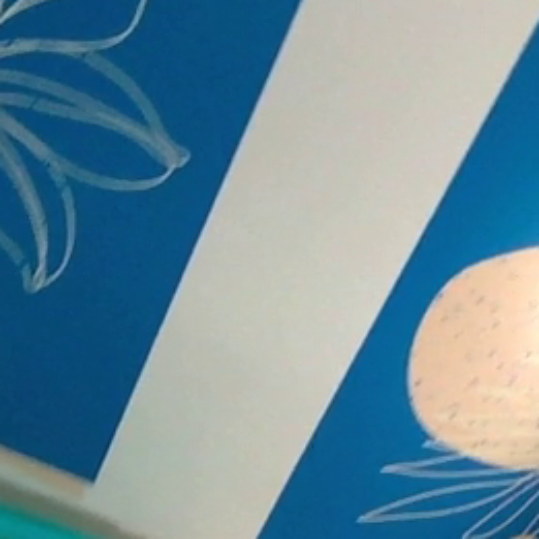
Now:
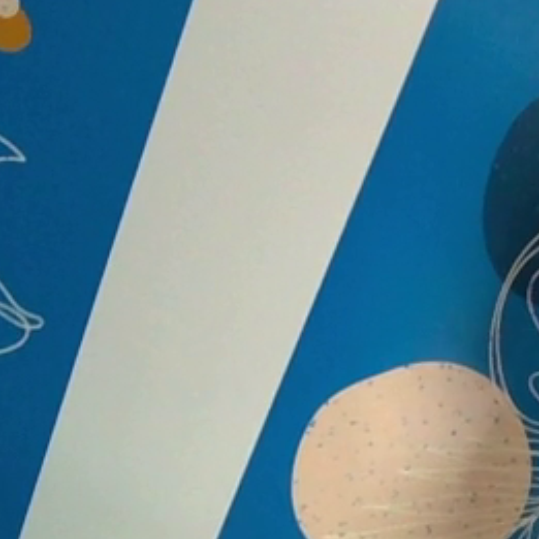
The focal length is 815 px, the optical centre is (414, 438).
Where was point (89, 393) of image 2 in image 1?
[224, 238]
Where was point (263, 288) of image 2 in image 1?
[410, 146]
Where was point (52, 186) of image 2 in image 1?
[214, 15]
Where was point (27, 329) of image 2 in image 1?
[172, 165]
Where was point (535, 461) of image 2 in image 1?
out of view
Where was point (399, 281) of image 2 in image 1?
out of view
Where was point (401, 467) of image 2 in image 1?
[522, 353]
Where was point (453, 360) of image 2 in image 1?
out of view
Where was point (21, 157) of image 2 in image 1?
out of view
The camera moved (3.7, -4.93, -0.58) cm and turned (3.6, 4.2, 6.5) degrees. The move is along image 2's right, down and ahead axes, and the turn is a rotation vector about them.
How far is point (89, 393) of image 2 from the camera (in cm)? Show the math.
Same point in image 1: (224, 238)
Lens distortion: small
Corrected for the turn = (224, 238) rotated by (-3.6, -4.2, -6.5) degrees = (144, 314)
Disparity in y = 314 - 393 = -79 px
Pixels from centre = 314 - 438 = -124 px
Depth = (focal length * move down - pixels from centre * move ahead) / disparity = (815 * (-4.93) - (-124) * (-0.58)) / (-79) = (-4017.95 - 71.92) / (-79) = -4089.87 / (-79) = 51.8 cm
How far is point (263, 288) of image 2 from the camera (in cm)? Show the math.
Same point in image 1: (410, 146)
Lens distortion: small
Corrected for the turn = (410, 146) rotated by (-3.6, -4.2, -6.5) degrees = (321, 207)
Disparity in y = 207 - 288 = -81 px
Pixels from centre = 207 - 438 = -231 px
Depth = (focal length * move down - pixels from centre * move ahead) / disparity = (815 * (-4.93) - (-231) * (-0.58)) / (-81) = (-4017.95 - 133.98) / (-81) = -4151.93 / (-81) = 51.3 cm
